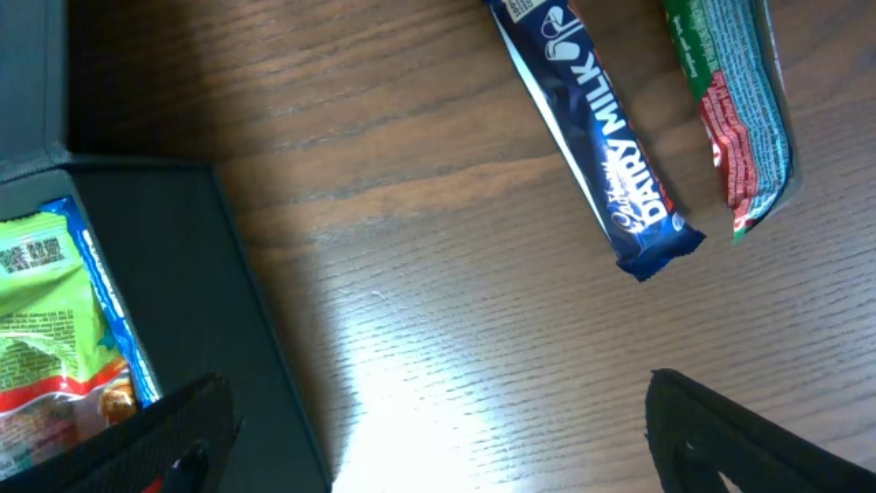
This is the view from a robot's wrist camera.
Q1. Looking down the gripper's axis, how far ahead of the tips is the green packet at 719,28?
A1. Approximately 4.6 inches.

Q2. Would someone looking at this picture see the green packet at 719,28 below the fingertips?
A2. No.

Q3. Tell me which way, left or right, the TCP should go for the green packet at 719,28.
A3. Right.

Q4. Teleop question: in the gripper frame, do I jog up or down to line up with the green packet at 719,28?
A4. Up.

